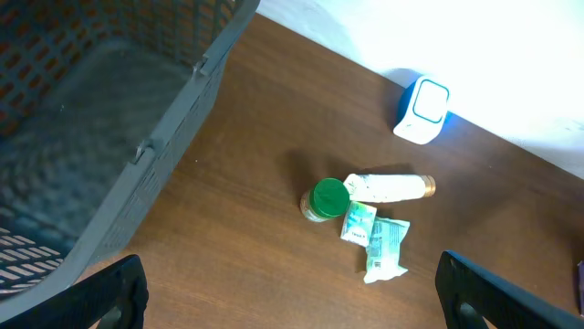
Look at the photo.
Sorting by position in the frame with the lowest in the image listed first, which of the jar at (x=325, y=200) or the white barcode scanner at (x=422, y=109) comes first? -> the jar
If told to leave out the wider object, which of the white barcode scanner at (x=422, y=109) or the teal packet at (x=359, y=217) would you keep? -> the teal packet
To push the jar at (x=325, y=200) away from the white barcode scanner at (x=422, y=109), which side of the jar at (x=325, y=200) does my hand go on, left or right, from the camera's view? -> right
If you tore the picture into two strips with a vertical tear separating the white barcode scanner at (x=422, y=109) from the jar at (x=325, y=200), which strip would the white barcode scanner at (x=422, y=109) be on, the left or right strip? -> right
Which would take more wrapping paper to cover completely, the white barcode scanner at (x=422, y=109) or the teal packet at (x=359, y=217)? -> the white barcode scanner
